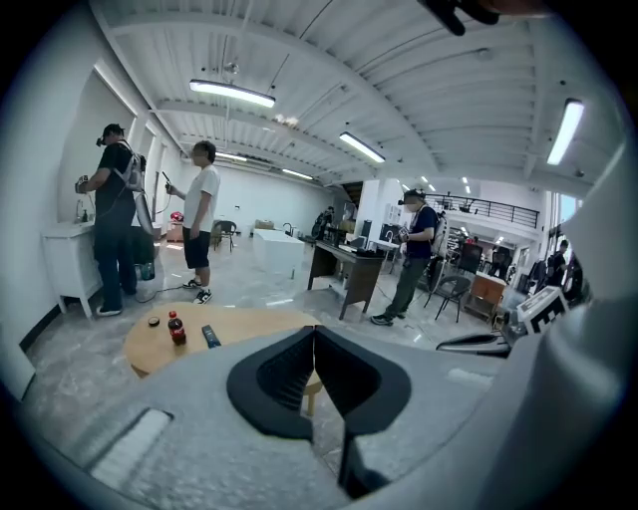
- Kindly provide the distance between the table at 239,335 and pixel 293,255.
- Going straight from the table at 239,335 to pixel 293,255 covers 7.1 feet.
- Along the viewing direction, how far away is pixel 416,154?
- The depth of pixel 416,154 is 8.5 feet.
